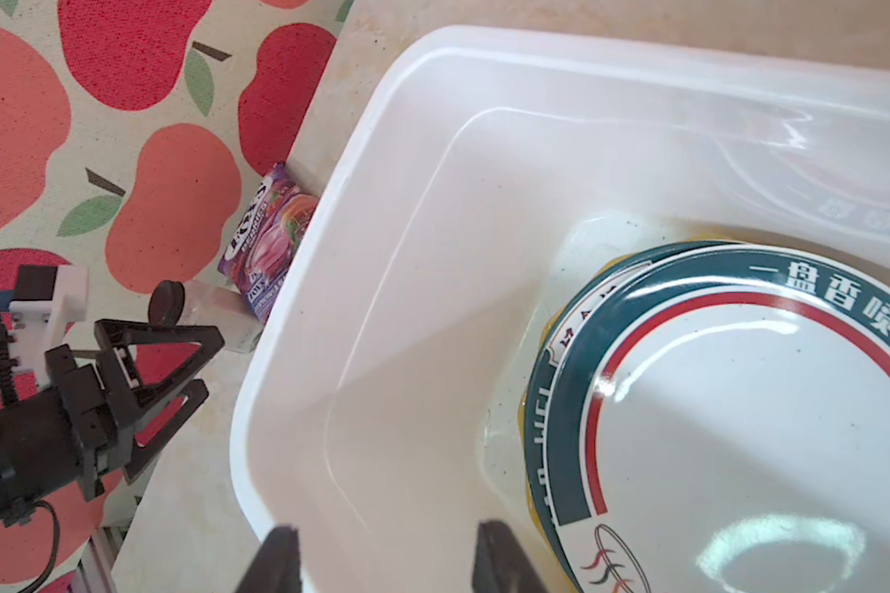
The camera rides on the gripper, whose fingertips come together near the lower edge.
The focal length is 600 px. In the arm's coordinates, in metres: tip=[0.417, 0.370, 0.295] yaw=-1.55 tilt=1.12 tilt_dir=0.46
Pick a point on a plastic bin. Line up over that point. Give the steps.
Plastic bin: pixel (399, 308)
Spot straight below the gripper: (753, 570)
Error right in the image ≈ -0.129 m
Error up in the image ≈ 0.120 m
Image right, in the arm's axes = (cos(yaw), sin(yaw)) = (cos(-1.55), sin(-1.55)) = (0.021, -1.000)
Image up, in the arm's axes = (-sin(yaw), cos(yaw)) = (1.000, 0.021)
Move = error right × image right + error up × image up = -0.129 × (0.021, -1.000) + 0.120 × (1.000, 0.021) = (0.117, 0.132) m
Goal = tip + move = (0.417, 0.370) + (0.117, 0.132) = (0.534, 0.502) m
Distance to move = √(0.117² + 0.132²) = 0.176 m
Lined up to begin with (within 0.02 m)? 0.176 ≥ 0.02, so no
